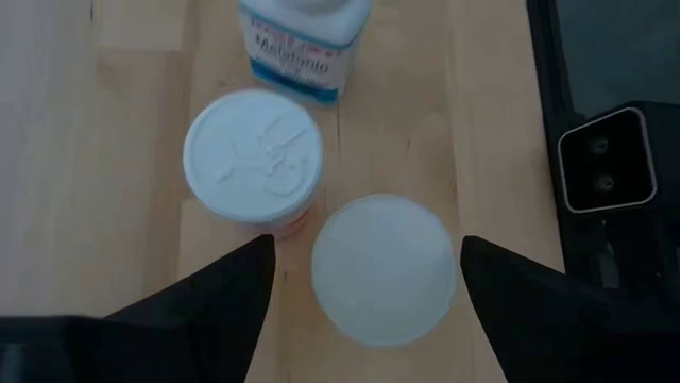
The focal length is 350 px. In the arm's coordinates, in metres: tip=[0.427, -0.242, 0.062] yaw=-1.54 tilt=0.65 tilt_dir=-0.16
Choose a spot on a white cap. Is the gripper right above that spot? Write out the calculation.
White cap: at (384, 261)
Spot straight below the gripper: (374, 254)
Gap right in the image ≈ 0.002 m
Gap up in the image ≈ -0.003 m
Image right, in the arm's axes = (cos(yaw), sin(yaw)) = (cos(-1.54), sin(-1.54)) = (0.031, -1.000)
Image up, in the arm's axes = (-sin(yaw), cos(yaw)) = (1.000, 0.031)
Move = gap right * image right + gap up * image up = 0.002 * (0.031, -1.000) + (-0.003) * (1.000, 0.031) = (-0.003, -0.002) m
Target = tip + move = (0.427, -0.242) + (-0.003, -0.002) = (0.424, -0.244) m
Distance to move = sqrt((-0.003)^2 + (-0.002)^2) = 0.004 m
Lined up (within 0.02 m)? 0.004 < 0.02, so yes
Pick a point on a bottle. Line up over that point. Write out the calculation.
Bottle: at (301, 32)
Spot straight below the gripper: (374, 254)
Gap right in the image ≈ -0.026 m
Gap up in the image ≈ 0.080 m
Image right, in the arm's axes = (cos(yaw), sin(yaw)) = (cos(-1.54), sin(-1.54)) = (0.031, -1.000)
Image up, in the arm's axes = (-sin(yaw), cos(yaw)) = (1.000, 0.031)
Move = gap right * image right + gap up * image up = -0.026 * (0.031, -1.000) + 0.080 * (1.000, 0.031) = (0.079, 0.028) m
Target = tip + move = (0.427, -0.242) + (0.079, 0.028) = (0.506, -0.214) m
Distance to move = sqrt(0.079^2 + 0.028^2) = 0.084 m
Lined up before the move (within 0.02 m)? 0.084 >= 0.02, so no
